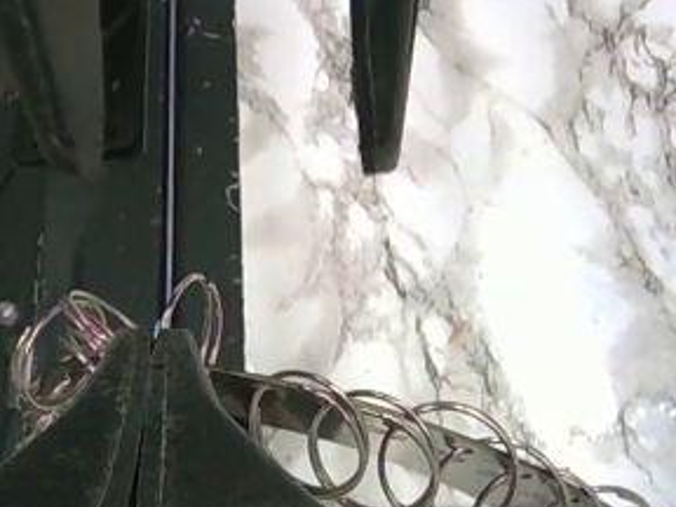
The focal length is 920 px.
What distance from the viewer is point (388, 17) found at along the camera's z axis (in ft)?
0.38

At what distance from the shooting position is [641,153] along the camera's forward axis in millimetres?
431

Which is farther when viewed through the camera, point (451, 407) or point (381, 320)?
point (381, 320)

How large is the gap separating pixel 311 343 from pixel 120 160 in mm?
143

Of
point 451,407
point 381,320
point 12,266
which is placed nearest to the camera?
point 451,407

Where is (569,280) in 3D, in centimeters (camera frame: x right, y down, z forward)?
(9.5, 1.1, 40.5)

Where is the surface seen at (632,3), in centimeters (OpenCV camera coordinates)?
(14.2, -12.2, 47.1)

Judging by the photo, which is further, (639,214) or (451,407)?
(639,214)

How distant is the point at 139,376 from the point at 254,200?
0.33 meters

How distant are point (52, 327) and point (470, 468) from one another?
0.641 ft

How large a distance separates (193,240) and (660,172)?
0.690 ft

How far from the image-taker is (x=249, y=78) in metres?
0.48

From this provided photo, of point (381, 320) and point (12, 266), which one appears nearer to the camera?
point (381, 320)

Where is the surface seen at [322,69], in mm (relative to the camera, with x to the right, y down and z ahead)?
(-9, -95, 476)

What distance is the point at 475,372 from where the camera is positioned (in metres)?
0.39

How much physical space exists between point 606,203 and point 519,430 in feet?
0.36

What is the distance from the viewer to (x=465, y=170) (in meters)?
0.44

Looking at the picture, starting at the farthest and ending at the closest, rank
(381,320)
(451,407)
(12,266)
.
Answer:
(12,266), (381,320), (451,407)

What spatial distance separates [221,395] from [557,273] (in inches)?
5.94

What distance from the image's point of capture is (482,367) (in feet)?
1.28

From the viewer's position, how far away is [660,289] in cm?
39.9

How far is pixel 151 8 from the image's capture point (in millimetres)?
510

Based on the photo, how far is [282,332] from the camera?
0.41 metres
